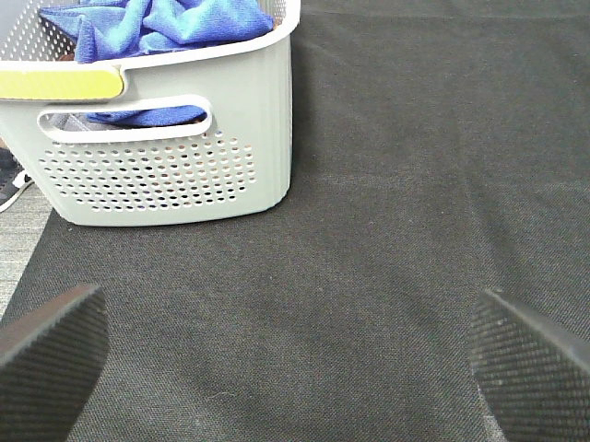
the pale grey basket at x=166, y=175 depth (from camera) ... 38.7 cm
gap fingertips the yellow strip ... 24.9 cm
forward distance from fingertips along the tool axis to the black cloth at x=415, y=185 ... 34.3 cm
L/R offset from the fingertips to the pale grey basket ... left by 10.4 cm
L/R offset from the fingertips to the black cloth ... right by 13.1 cm
